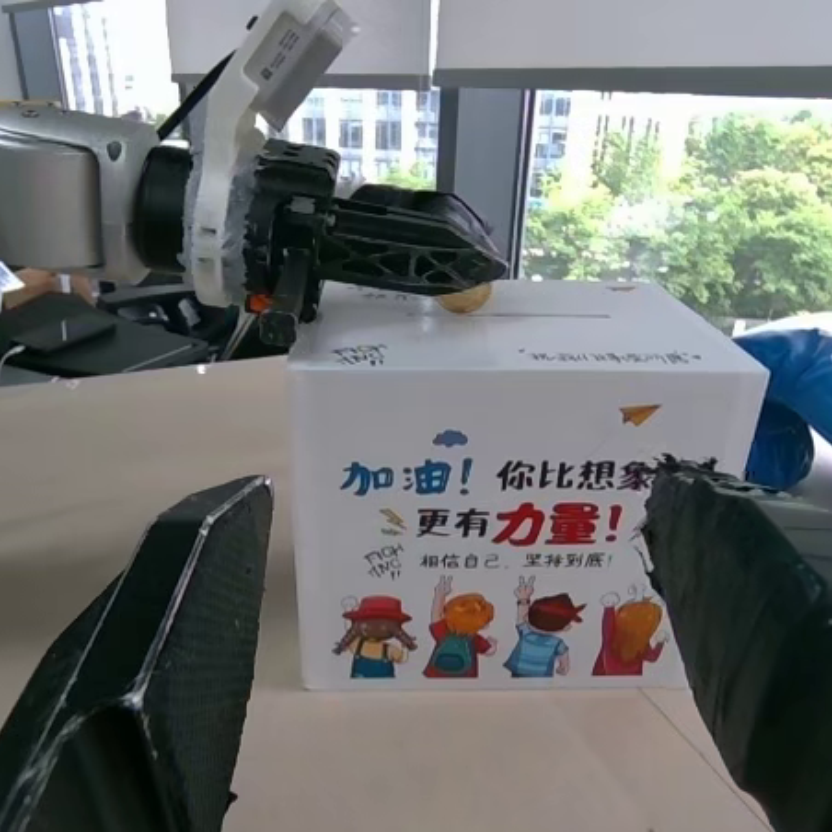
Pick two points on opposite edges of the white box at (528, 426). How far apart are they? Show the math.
Real span ≈ 17.3 cm
Endpoints: (528, 282), (528, 685)
Span in pixels = 685 - 282 = 403 px
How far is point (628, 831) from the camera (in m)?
0.241
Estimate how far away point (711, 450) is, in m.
0.243
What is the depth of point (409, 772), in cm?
26.3
